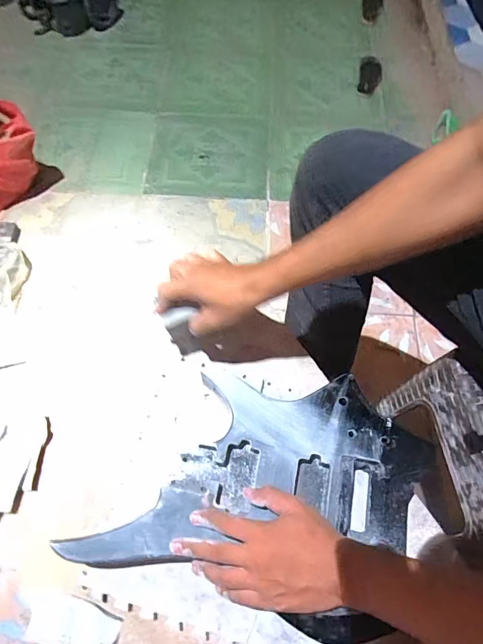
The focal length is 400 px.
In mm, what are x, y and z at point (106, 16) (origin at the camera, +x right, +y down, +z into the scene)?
(-527, -1175, 1717)

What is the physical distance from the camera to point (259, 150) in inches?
55.39

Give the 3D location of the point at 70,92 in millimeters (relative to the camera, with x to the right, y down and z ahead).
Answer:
(-619, -810, 1549)

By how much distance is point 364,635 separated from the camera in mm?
361

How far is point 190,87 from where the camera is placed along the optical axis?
157.1 centimetres

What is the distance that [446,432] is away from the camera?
0.521 m

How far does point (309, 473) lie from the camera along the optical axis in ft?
1.482

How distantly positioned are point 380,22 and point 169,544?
1948mm

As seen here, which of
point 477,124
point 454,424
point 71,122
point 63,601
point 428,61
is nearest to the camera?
point 477,124

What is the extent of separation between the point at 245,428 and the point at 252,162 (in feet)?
3.662

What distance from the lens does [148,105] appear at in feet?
4.919

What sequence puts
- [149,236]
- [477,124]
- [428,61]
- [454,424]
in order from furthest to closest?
[428,61], [149,236], [454,424], [477,124]

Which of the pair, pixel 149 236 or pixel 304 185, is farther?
pixel 149 236

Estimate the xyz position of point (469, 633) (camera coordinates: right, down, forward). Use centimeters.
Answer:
(15.5, 21.3, 24.8)

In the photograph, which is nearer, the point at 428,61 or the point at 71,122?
the point at 71,122

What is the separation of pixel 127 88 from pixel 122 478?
1.508m

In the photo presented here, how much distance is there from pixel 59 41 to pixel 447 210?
1.901 m

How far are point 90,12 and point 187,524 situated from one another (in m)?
1.900

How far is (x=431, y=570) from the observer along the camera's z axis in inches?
11.80

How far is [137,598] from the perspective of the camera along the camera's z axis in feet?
1.313

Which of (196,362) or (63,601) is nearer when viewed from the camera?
(63,601)

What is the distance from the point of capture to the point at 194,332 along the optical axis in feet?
1.681

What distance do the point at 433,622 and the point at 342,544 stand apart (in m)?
0.102
